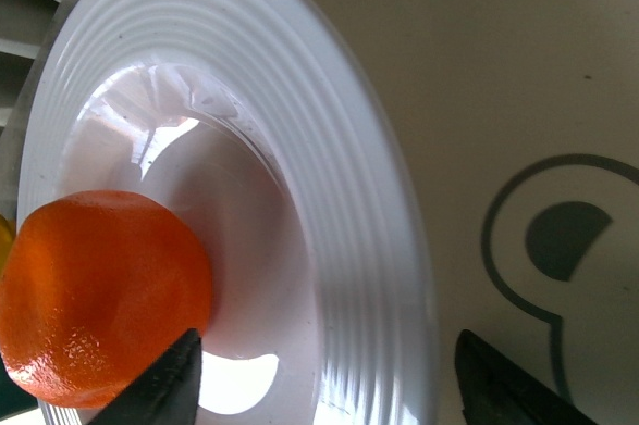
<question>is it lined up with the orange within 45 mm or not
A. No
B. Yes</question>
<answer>A.</answer>
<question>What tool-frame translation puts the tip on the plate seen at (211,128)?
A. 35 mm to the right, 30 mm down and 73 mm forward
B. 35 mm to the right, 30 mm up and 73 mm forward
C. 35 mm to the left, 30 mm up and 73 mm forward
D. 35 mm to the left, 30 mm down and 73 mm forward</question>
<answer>C.</answer>
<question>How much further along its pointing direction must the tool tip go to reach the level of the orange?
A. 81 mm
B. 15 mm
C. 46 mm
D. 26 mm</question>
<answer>D.</answer>
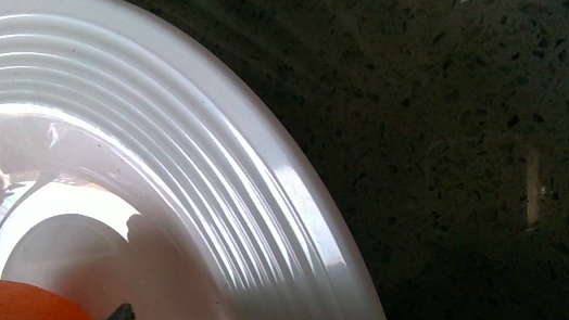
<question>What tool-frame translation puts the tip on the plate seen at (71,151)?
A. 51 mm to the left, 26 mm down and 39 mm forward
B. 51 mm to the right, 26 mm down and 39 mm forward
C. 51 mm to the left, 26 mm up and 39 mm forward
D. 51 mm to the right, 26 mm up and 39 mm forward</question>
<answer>C.</answer>
